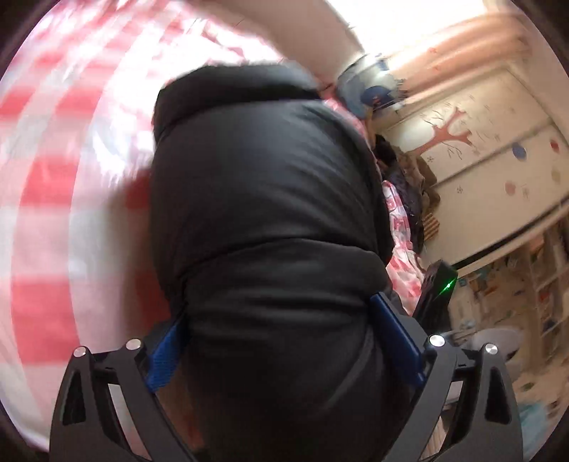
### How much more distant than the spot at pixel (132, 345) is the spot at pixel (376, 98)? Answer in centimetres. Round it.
105 cm

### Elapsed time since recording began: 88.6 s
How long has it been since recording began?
It has been 88.6 seconds since recording began.

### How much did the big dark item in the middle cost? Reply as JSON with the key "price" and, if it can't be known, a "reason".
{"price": null, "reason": "The photo can't tell us what it cost."}

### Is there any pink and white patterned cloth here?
Yes, there is.

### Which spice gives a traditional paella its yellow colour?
Saffron.

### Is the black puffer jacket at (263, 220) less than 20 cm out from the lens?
Yes

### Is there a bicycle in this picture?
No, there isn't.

